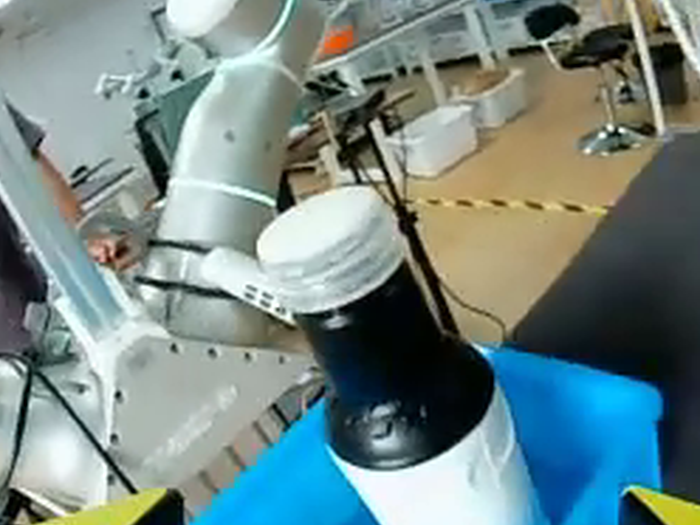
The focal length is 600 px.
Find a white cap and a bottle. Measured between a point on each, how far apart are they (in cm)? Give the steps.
White cap: pixel (331, 249), depth ≈ 16.5 cm
Bottle: pixel (424, 447), depth ≈ 19.0 cm
Offset across the image ≈ 6.8 cm
Depth offset = 19.0 - 16.5 = 2.5 cm
Distance = sqrt(offset across the image^2 + depth offset^2) = sqrt(6.8^2 + 2.5^2) = 7.2 cm
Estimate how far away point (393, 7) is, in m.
3.051
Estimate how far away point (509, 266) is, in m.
1.947
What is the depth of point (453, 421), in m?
0.192
